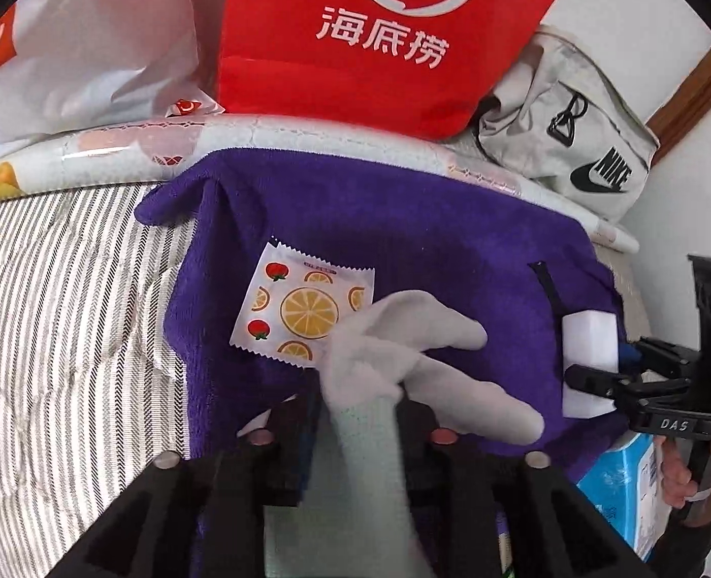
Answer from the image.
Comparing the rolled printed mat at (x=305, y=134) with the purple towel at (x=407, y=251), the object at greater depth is the purple towel.
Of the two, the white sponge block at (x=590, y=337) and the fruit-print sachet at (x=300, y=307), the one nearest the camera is the fruit-print sachet.
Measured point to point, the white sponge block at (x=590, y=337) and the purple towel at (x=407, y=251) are 6.1 inches apart.
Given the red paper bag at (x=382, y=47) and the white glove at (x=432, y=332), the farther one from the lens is the red paper bag.
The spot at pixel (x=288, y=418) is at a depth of 3.5 inches.
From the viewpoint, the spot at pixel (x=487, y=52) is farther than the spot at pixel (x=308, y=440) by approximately 3.8 inches.
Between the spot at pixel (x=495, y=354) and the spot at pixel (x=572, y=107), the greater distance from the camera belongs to the spot at pixel (x=572, y=107).
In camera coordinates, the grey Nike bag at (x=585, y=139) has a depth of 9.2 inches.
